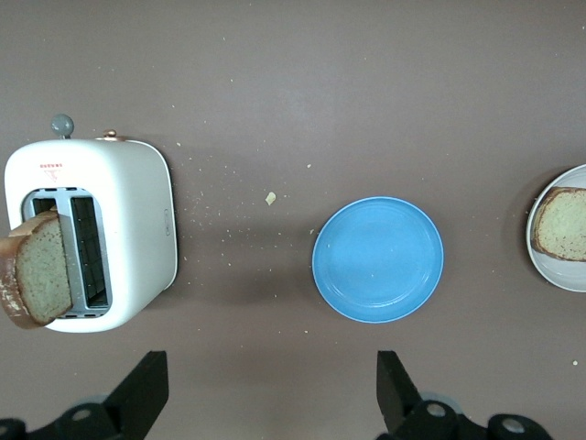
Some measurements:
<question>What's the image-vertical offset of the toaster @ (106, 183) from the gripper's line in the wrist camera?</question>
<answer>Up by 3 inches.</answer>
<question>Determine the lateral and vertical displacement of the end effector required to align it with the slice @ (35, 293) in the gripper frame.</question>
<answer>Left by 10 inches, then down by 1 inch.</answer>
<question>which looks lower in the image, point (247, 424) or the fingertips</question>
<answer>In the image, point (247, 424) appears lower than the fingertips.</answer>
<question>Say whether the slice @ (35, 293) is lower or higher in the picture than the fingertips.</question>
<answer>The slice @ (35, 293) is higher in the picture.</answer>
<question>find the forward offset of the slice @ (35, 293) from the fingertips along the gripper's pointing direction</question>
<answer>7 inches.</answer>
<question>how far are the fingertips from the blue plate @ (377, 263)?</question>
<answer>16 inches.</answer>
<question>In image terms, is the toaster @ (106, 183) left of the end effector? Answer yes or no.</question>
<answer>Yes.</answer>
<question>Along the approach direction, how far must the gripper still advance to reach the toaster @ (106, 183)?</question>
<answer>9 inches.</answer>
